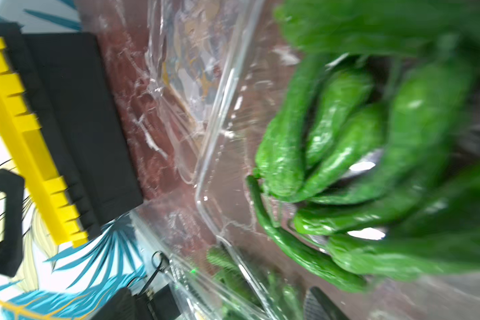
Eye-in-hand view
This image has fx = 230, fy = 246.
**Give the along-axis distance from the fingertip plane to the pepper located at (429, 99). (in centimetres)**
1.2 cm

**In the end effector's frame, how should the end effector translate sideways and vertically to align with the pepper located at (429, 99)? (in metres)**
Right by 0.068 m, up by 0.074 m

